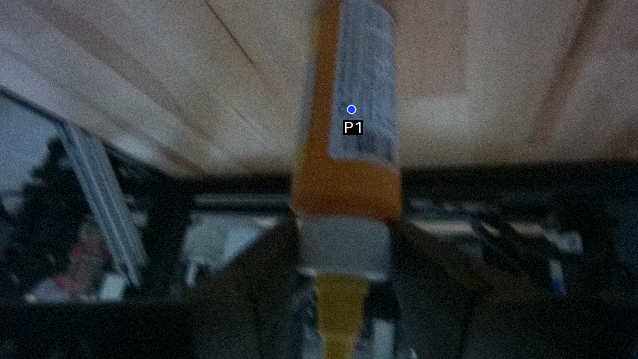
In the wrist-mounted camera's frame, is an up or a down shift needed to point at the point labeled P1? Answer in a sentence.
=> Pointing the TCP at the point labeled P1 means moving it in the image up.
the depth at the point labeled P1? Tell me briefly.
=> The depth of the point labeled P1 is 9.6 centimetres.
